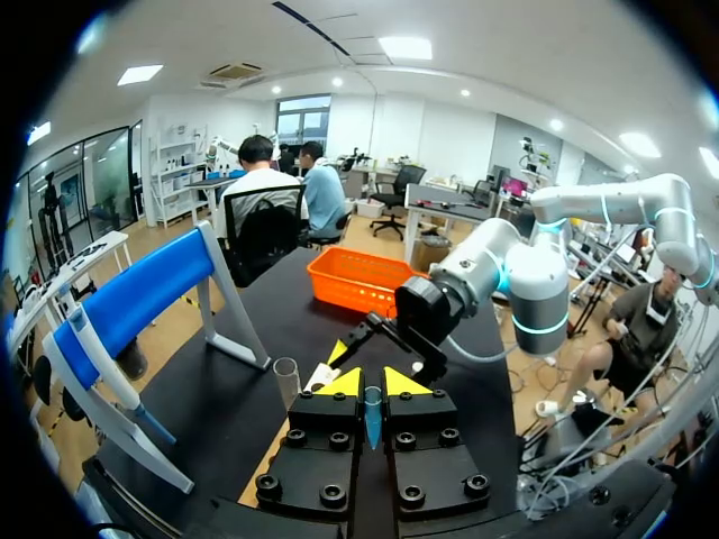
Quick one: depth of the surface at (562, 235)? 0.483 m.
distance camera the surface at (422, 172) 3.001 m.
Depth estimate for the surface at (231, 320), please. 0.486 m.
Straight-line distance, the surface at (562, 235) to the surface at (231, 320)? 0.867 m.
In this image, which is closer: the surface at (397, 451) or the surface at (400, 279)? The surface at (397, 451).
I wonder if the surface at (471, 99) is further away from the camera than the surface at (351, 277). Yes or no? Yes.
